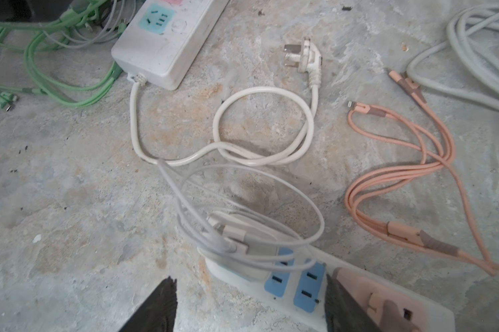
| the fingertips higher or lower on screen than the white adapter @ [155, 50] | lower |
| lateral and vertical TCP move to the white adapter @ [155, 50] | 3.9 in to the left / 3.2 in up |
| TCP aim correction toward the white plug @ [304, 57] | 2.4 in to the right / 3.0 in up |
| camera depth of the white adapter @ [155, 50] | 9.7 in |
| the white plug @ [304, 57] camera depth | 9.1 in |
